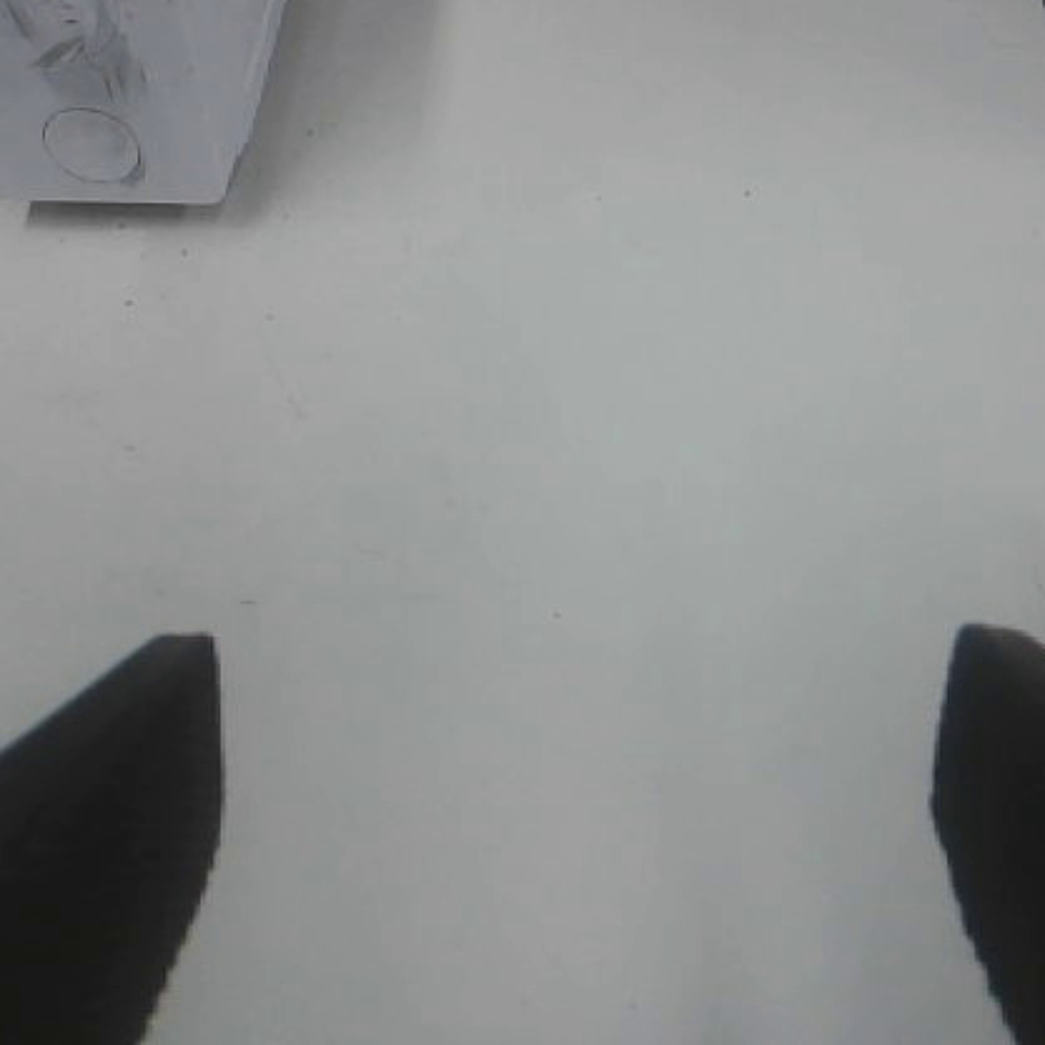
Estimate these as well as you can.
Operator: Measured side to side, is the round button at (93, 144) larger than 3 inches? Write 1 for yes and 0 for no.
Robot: 0
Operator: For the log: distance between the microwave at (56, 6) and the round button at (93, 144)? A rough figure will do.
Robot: 3 inches.
